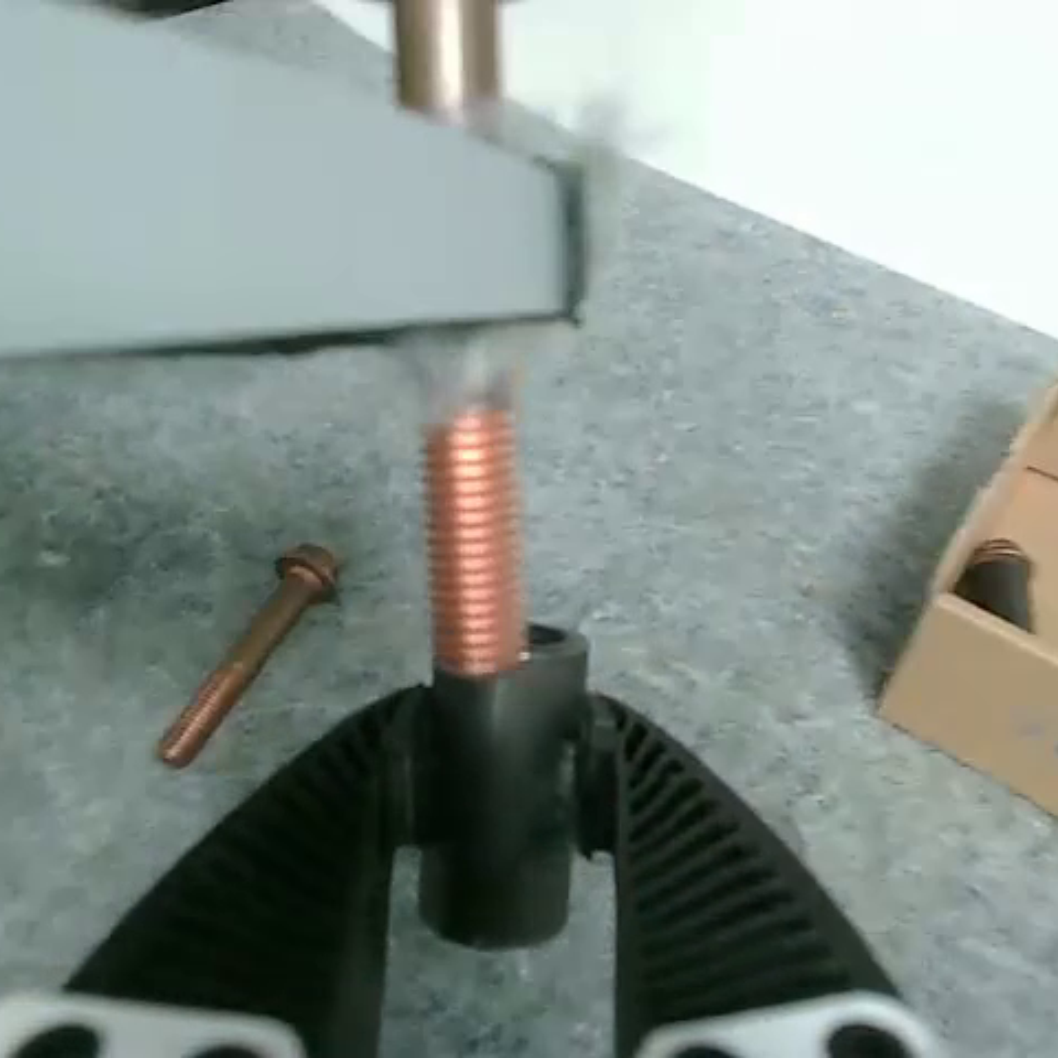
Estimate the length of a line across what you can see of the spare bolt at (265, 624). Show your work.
Actual size ≈ 7.5 cm
Endpoints: (154, 753), (329, 551)
Size in pixels = √((329 − 154)² + (753 − 551)²) = 267 px
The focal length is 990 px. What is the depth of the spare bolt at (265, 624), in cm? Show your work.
Depth = focal length × actual size / size in pixels = 990 × 7.5 / 267 = 27.8 cm
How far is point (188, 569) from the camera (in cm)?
30.4
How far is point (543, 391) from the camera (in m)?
0.386
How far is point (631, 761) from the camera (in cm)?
11.2
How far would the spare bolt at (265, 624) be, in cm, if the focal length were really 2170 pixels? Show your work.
Depth = focal length × actual size / size in pixels = 2170 × 7.5 / 267 = 61.0 cm
